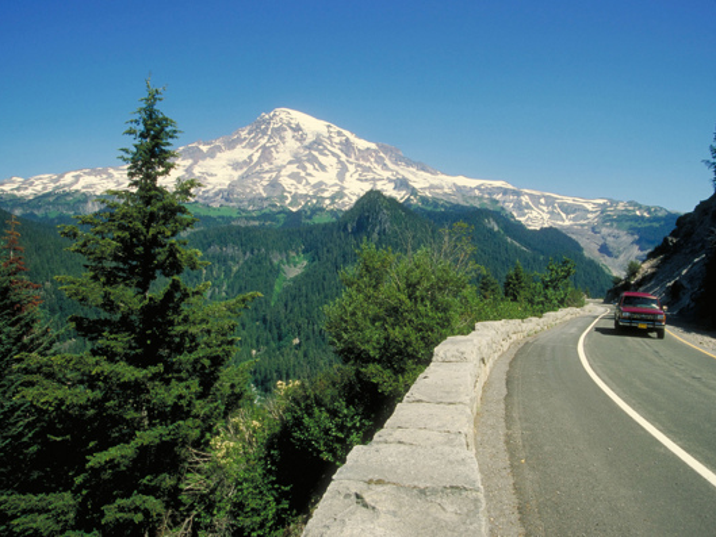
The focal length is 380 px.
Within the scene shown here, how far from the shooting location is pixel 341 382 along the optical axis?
11471mm

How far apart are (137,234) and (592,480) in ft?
46.7

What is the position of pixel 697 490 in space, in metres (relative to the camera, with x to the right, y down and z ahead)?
(3.41, 2.23, 3.67)

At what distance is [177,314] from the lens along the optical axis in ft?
47.0

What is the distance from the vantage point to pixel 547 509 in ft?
11.5

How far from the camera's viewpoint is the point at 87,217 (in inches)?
532

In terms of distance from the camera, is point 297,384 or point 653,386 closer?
point 653,386

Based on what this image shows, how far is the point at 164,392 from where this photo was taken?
1259 cm

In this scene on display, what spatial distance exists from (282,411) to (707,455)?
431 inches

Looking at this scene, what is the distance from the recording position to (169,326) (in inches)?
553

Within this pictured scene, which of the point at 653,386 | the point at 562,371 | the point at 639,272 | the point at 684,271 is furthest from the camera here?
the point at 639,272

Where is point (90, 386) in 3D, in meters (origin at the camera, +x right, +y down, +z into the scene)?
(-8.87, 3.93, 13.17)

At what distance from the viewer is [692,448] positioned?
460cm

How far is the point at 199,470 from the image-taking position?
14.2 m

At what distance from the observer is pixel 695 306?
1139 inches

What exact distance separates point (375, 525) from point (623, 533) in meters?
2.29

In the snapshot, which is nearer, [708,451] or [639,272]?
[708,451]

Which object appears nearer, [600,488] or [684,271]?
[600,488]

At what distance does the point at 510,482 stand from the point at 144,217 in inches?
538

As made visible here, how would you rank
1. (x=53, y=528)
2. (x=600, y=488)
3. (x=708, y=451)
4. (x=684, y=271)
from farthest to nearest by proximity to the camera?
(x=684, y=271), (x=53, y=528), (x=708, y=451), (x=600, y=488)

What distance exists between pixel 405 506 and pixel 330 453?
711 cm

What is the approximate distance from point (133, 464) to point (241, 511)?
16.6ft

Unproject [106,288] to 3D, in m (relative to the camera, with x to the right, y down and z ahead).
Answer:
(-8.13, 0.67, 12.84)
